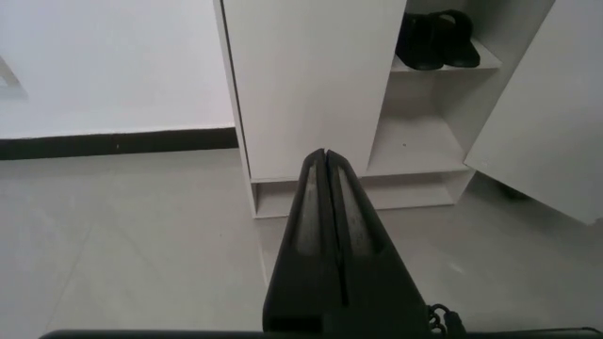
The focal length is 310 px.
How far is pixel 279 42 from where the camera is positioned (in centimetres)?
44.0

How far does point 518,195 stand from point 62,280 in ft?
3.623

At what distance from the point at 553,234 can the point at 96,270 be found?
1071 mm

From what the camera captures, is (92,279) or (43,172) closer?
(92,279)

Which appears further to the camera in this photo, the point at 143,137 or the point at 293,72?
the point at 143,137

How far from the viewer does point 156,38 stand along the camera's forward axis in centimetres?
69.1

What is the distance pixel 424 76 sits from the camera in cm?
83.0

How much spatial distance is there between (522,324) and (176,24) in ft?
3.147

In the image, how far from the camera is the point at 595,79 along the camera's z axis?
0.471 metres

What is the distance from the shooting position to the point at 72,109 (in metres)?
0.799

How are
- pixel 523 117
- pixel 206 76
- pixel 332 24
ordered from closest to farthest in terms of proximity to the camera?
pixel 332 24 → pixel 523 117 → pixel 206 76

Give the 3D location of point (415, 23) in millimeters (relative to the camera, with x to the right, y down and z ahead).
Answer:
(241, -310, 633)

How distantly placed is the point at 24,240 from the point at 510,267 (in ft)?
3.691

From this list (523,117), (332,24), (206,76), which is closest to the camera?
(332,24)

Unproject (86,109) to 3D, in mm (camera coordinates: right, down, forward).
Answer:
(-554, -166, 802)

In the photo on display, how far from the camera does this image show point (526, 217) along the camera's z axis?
2.571ft

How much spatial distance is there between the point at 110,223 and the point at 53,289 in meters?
0.170

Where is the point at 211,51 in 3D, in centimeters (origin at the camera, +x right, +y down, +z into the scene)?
(-20.5, -28.6, 72.3)

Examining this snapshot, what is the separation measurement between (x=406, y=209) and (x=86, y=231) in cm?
78.8

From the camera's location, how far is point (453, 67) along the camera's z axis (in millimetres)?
576

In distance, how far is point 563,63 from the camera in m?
0.484

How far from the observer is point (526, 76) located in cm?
52.4

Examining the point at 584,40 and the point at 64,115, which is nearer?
the point at 584,40
